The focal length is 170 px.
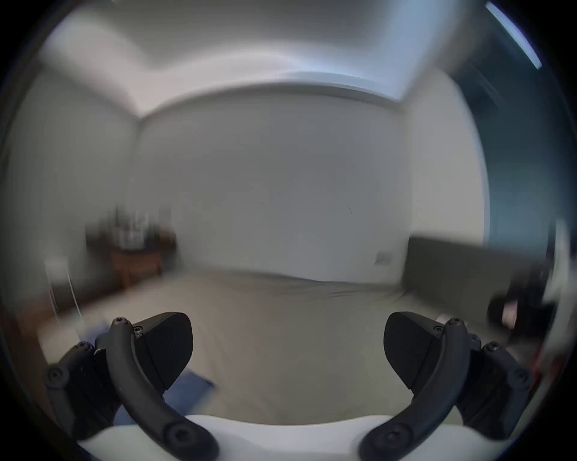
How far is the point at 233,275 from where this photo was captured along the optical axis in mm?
1108

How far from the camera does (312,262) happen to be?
1.458m

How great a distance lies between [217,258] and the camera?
4.748 feet

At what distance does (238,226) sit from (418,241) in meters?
1.623

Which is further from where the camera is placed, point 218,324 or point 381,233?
point 381,233

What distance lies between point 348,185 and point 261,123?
96.7 centimetres

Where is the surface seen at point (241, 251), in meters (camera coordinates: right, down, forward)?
(-0.410, 0.180, 1.443)

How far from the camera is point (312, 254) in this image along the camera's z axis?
145.2cm

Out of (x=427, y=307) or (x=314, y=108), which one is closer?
(x=427, y=307)

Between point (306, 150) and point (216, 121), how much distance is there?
922mm

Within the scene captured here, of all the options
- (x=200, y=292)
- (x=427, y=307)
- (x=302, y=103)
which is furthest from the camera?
(x=302, y=103)

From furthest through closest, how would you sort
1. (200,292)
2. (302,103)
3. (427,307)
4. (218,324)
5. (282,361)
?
(302,103) > (427,307) > (200,292) > (218,324) > (282,361)

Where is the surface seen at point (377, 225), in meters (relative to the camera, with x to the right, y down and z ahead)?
(0.823, -0.053, 1.441)

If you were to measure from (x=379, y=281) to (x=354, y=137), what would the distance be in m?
1.407

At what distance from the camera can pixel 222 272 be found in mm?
1093

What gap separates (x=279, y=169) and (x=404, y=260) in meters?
1.510

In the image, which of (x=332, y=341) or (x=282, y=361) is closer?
(x=282, y=361)

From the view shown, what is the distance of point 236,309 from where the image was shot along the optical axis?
2.361 ft

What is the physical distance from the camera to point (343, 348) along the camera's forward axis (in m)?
0.617

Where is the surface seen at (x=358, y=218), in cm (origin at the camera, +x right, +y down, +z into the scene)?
(61.7, -11.3, 143.4)

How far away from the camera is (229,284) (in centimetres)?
95.8

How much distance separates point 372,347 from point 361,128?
1.744 metres

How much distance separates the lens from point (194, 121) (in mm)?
1322
